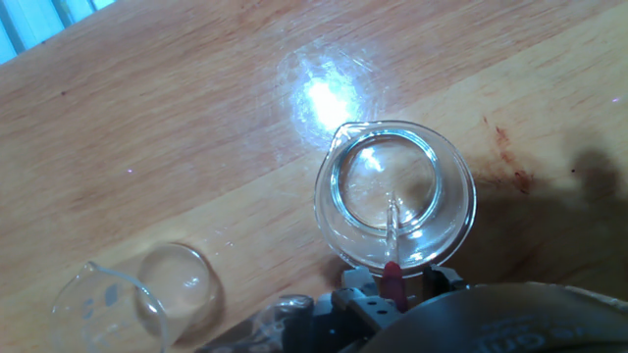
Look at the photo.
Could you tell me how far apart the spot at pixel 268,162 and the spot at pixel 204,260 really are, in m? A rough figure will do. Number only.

0.09

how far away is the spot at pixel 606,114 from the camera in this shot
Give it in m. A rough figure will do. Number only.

0.30

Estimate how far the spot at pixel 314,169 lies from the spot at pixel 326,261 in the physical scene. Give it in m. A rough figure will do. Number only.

0.07

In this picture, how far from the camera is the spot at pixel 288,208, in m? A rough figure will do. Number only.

0.33

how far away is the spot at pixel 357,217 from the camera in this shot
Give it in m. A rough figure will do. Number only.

0.32

